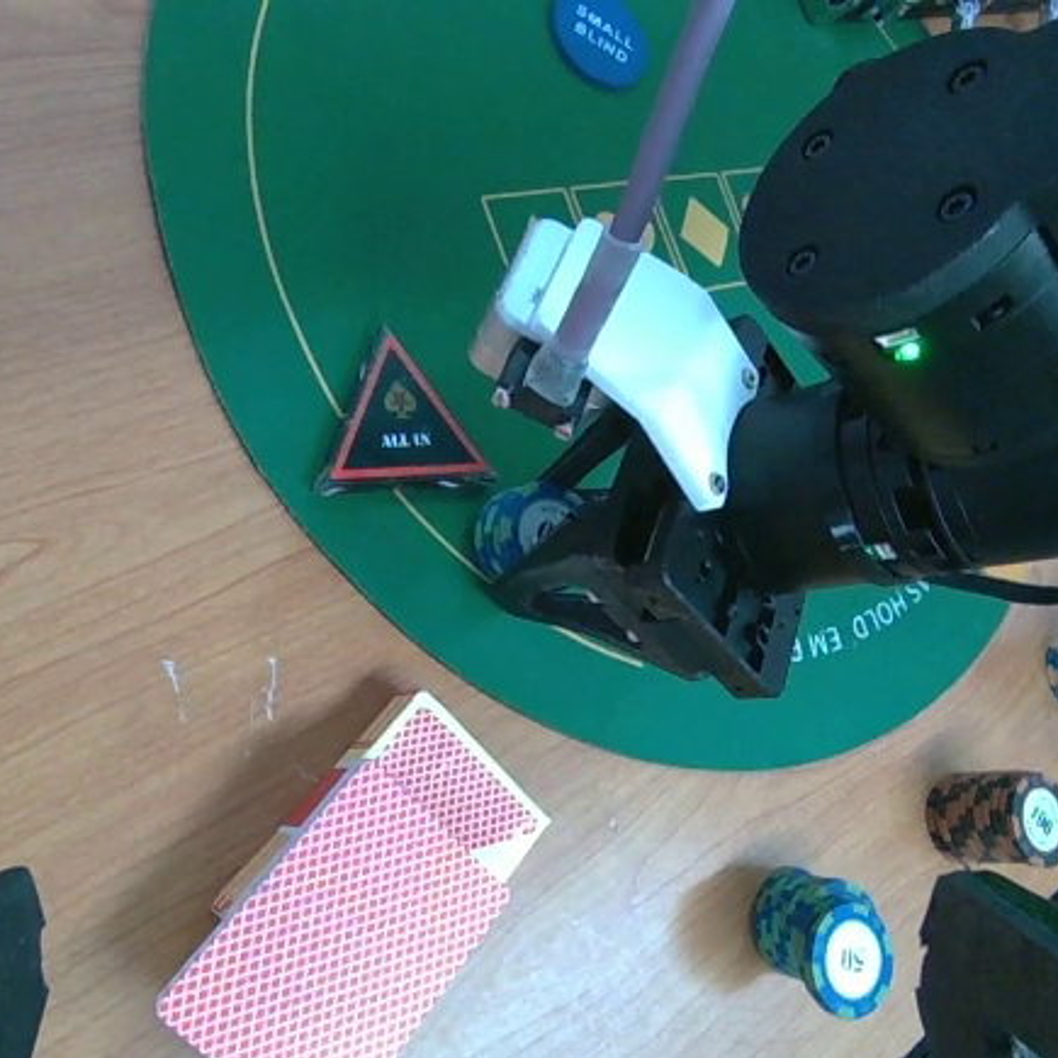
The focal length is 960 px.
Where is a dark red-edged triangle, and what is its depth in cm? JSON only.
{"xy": [400, 436], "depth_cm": 33.2}
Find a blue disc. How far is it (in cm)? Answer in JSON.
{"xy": [599, 37], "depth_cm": 42.1}
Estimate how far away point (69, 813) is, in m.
0.28
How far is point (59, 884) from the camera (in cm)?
27.2
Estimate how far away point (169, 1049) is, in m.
0.28
